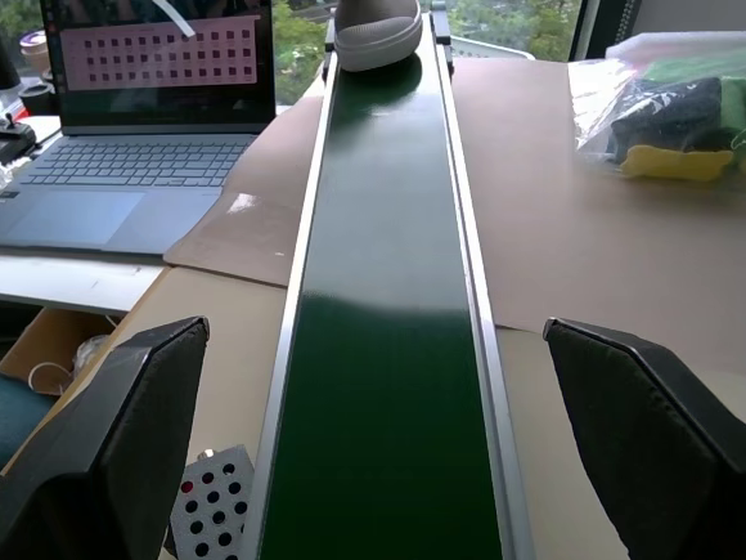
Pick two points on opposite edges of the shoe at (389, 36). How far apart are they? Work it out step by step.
Real size ≈ 7.1 cm
Edge pixels: (335, 36), (421, 36)
Size in pixels = 421 − 335 = 86 px
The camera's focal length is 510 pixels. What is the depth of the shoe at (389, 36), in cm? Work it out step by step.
Distance = focal length × real size / size in pixels = 510 × 7.1 / 86 = 42.1 cm
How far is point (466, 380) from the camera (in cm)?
19.2
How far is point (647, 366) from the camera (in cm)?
7.4
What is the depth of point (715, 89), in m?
0.355
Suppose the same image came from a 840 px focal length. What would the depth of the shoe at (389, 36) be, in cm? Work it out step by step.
Distance = focal length × real size / size in pixels = 840 × 7.1 / 86 = 69.3 cm
